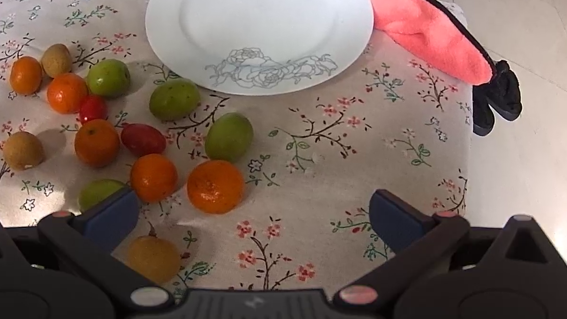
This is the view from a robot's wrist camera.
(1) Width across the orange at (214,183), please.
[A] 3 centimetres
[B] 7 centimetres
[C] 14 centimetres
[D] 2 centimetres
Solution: A
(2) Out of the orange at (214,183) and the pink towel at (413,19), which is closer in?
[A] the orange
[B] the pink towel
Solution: A
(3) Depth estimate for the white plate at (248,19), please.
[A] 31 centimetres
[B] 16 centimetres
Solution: A
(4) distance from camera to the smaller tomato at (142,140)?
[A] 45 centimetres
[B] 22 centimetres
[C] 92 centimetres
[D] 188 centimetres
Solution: B
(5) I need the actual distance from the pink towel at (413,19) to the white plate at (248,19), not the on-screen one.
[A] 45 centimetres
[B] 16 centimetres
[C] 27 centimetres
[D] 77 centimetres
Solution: B
